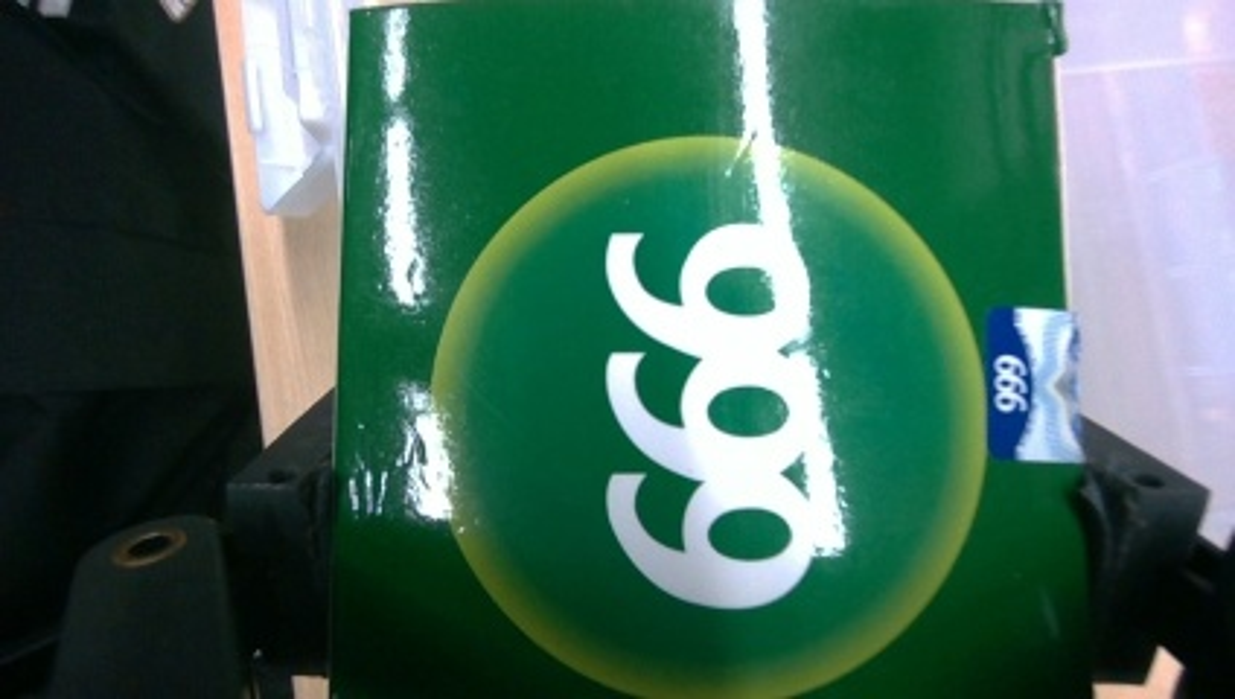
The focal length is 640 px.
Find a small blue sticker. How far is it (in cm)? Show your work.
Pixel: (1032, 333)
Edges: (1030, 308), (1035, 460)
Size in pixels = sqrt((1035 - 1030)^2 + (460 - 308)^2) = 152 px
Real size: about 1.5 cm
Depth = focal length * real size / size in pixels = 640 * 1.5 / 152 = 6.3 cm
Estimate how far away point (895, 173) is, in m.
0.063
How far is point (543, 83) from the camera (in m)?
0.064
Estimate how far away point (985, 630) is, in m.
0.062
